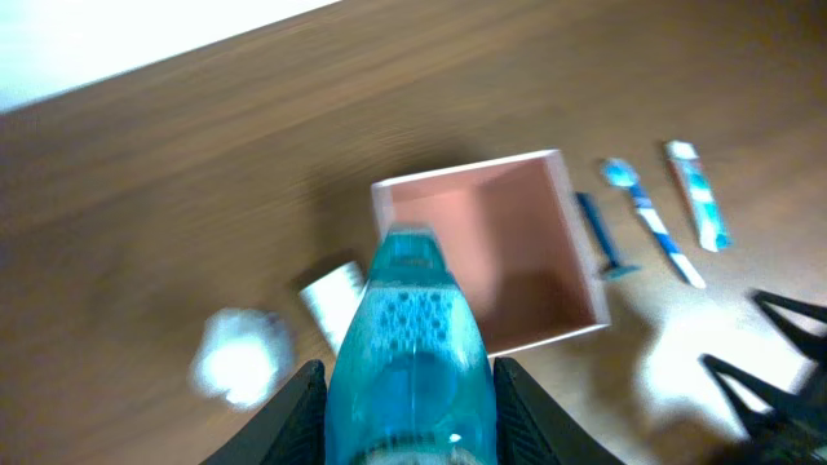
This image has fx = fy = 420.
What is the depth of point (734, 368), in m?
0.372
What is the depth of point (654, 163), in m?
0.565
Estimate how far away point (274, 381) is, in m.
0.440
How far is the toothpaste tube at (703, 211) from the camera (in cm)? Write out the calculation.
Physical size: about 15.3 cm
Edge pixels: (678, 141), (718, 250)
Apparent size = sqrt((718 - 678)^2 + (250 - 141)^2) = 116 px
Depth = focal length * physical size / apparent size = 420 * 15.3 / 116 = 55.4 cm
